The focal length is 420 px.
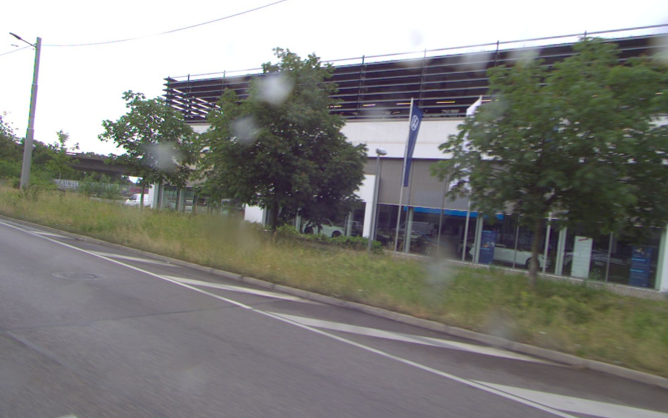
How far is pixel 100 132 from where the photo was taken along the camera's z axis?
22.8 m

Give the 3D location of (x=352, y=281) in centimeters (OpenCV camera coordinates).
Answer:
(43, 155, 943)

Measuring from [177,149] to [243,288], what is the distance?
17301 mm

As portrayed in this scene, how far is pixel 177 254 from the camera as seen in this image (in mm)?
11868

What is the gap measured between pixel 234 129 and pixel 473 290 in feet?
36.2

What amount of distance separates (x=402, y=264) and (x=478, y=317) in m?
4.60

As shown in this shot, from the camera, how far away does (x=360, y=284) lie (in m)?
9.07

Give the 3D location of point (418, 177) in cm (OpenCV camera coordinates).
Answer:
(551, -192, 2755)

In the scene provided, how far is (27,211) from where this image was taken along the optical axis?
1820 cm

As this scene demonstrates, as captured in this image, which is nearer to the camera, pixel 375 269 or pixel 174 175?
pixel 375 269

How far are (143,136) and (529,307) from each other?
71.0ft

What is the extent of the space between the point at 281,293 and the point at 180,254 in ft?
14.1

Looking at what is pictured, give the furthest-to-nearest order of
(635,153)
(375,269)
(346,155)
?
(346,155) > (375,269) > (635,153)

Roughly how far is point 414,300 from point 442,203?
19023 millimetres

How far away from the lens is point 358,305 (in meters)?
8.30

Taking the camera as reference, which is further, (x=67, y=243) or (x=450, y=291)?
(x=67, y=243)

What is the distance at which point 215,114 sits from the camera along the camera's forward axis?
17.8 meters

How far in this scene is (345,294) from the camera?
8.67 m

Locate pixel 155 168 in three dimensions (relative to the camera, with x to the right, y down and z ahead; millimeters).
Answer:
(-8887, -1943, 22024)

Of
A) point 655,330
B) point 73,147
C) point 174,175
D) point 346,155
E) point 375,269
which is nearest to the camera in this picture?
point 655,330

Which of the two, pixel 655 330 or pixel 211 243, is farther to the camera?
pixel 211 243

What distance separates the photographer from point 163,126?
23396 millimetres

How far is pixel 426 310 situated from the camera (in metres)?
7.85
